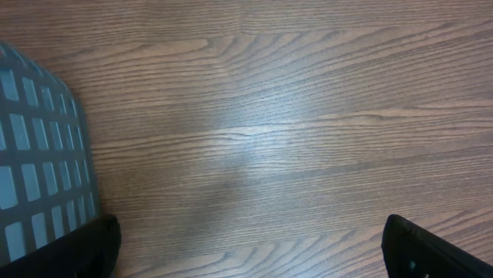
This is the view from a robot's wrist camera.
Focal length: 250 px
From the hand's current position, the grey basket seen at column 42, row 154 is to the left.
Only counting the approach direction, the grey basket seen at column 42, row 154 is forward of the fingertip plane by 10.2 centimetres.
